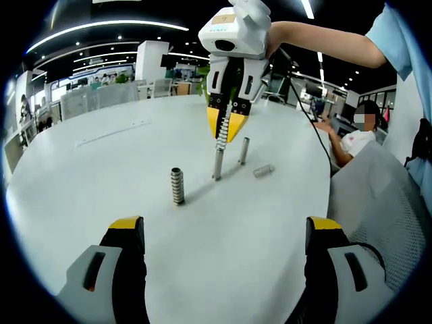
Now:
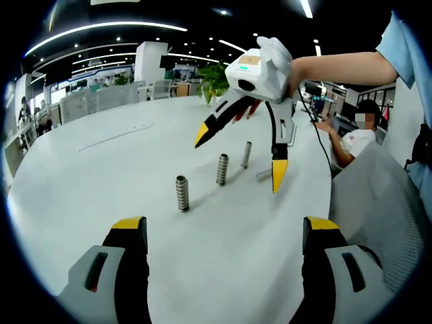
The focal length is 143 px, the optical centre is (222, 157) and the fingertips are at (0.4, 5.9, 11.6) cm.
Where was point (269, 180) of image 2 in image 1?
[266, 176]
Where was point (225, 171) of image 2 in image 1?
[221, 166]
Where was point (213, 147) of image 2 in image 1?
[211, 143]
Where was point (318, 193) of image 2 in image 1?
[317, 191]
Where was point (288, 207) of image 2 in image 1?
[287, 205]
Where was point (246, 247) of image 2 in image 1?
[243, 243]
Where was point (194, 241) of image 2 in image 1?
[190, 236]
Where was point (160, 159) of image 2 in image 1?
[158, 154]
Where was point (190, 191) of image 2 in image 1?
[185, 184]
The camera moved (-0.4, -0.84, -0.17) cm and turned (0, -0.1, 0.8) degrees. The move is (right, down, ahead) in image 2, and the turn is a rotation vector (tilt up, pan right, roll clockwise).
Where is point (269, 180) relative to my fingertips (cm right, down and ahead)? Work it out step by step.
In image 1: (266, 176)
Lens distortion: small
With the camera's turn undone = (266, 176) rotated by (0, 0.1, -0.8) degrees = (267, 175)
Disparity in y = 175 - 180 = -5 px, too small to triangulate
Depth ~ 27.1 cm
Right of the camera ~ 9.3 cm
Down from the camera ~ 4.5 cm
Offset = (right, down, depth) - fingertips = (9.3, 4.5, 27.1) - (0.4, 5.9, 11.6) = (8.9, -1.4, 15.5) cm
Between the fingers? no
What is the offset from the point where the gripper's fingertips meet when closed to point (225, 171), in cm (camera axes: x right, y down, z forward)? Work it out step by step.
In image 1: (221, 166)
Lens distortion: small
With the camera's turn undone = (221, 166) rotated by (0, 0.1, -0.8) degrees = (221, 166)
Disparity in y = 166 - 171 = -5 px, too small to triangulate
Depth ~ 23.5 cm
Right of the camera = (x - centre x) * depth / focal length = (225 - 222) * 23.5 / 143 = 0.5 cm
Down from the camera = (y - centre y) * depth / focal length = (171 - 157) * 23.5 / 143 = 2.3 cm
Offset = (right, down, depth) - fingertips = (0.5, 2.3, 23.5) - (0.4, 5.9, 11.6) = (0.1, -3.6, 11.9) cm
Between the fingers? no
